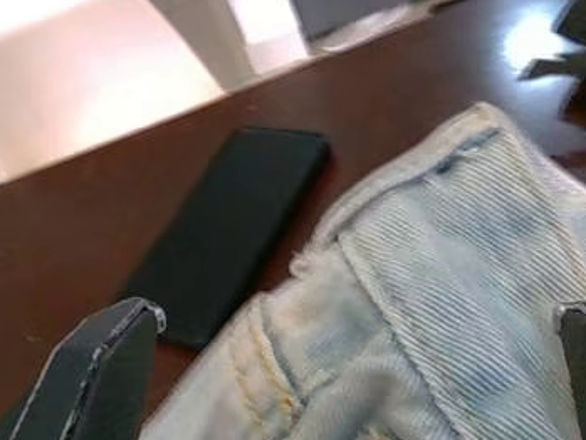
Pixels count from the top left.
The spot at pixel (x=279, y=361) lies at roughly 5 in from the camera.
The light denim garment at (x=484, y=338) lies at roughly 5 in from the camera.
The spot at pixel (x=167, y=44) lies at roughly 35 in from the camera.
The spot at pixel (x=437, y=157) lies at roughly 5 in from the camera.
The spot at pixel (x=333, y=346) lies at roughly 5 in from the camera.
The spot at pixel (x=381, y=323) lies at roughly 5 in from the camera.
